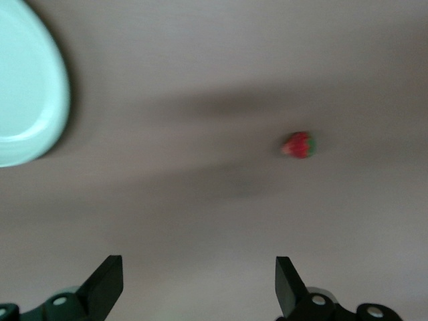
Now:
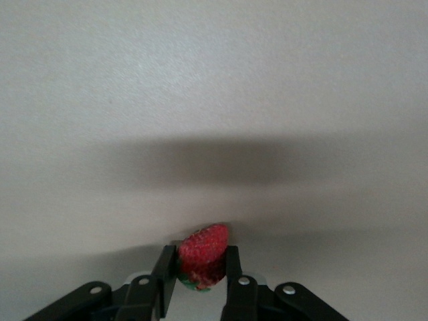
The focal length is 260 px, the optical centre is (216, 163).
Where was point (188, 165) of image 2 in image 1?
[307, 76]
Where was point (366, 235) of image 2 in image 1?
[398, 112]
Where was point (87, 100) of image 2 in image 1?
[257, 43]
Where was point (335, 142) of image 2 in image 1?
[387, 59]
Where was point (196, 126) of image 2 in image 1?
[313, 54]
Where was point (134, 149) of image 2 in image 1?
[279, 69]
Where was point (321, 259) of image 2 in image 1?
[372, 126]
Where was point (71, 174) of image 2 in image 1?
[246, 85]
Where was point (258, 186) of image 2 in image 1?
[343, 87]
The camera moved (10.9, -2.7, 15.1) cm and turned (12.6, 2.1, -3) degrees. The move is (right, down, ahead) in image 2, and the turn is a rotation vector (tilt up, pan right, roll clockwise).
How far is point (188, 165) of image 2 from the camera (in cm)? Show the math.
In image 1: (307, 76)
Lens distortion: small
With the camera's turn undone = (307, 76) rotated by (-12.6, -2.1, 3) degrees = (295, 141)
Disparity in x = 295 - 188 = 107 px
Pixels from centre = 295 - 216 = 79 px
Depth = (focal length * move right - pixels from centre * move ahead) / disparity = (260 * 10.9 - 79 * 15.1) / 107 = (2834 - 1192.9) / 107 = 1641.1 / 107 = 15.3 cm
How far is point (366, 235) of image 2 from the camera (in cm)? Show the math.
In image 1: (398, 112)
Lens distortion: small
With the camera's turn undone = (398, 112) rotated by (-12.6, -2.1, 3) degrees = (383, 179)
Disparity in y = 179 - 235 = -56 px
Pixels from centre = 179 - 163 = 16 px
Depth = (focal length * move down - pixels from centre * move ahead) / disparity = (260 * (-2.7) - 16 * 15.1) / (-56) = (-702 - 241.6) / (-56) = -943.6 / (-56) = 16.9 cm
